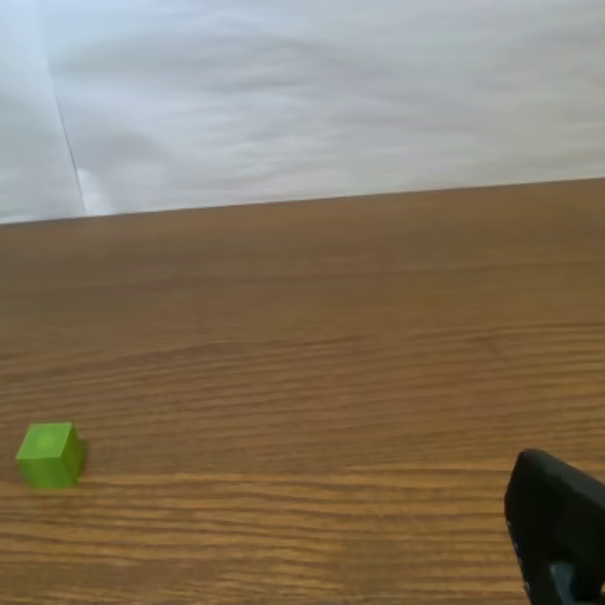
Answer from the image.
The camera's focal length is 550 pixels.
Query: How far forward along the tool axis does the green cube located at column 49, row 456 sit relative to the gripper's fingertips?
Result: 13 centimeters.
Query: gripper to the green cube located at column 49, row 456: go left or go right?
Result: Left.
